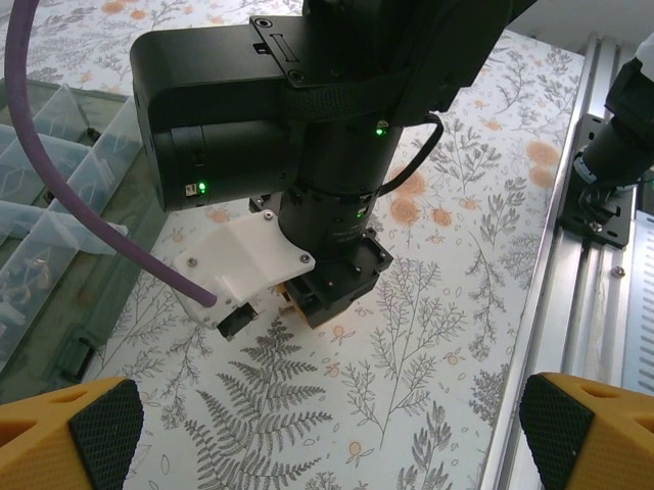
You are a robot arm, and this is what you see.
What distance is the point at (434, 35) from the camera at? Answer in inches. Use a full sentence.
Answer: Measured from the camera, the point at (434, 35) is 5.3 inches away.
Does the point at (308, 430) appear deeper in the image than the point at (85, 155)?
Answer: no
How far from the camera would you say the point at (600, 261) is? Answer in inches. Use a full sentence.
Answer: The point at (600, 261) sits 15.7 inches from the camera.
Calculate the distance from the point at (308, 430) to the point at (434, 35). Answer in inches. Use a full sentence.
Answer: The distance separating the point at (308, 430) and the point at (434, 35) is roughly 10.4 inches.
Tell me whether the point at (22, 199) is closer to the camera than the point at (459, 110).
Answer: yes
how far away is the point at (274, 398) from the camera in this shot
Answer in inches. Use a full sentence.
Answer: The camera sees the point at (274, 398) at a depth of 11.9 inches.
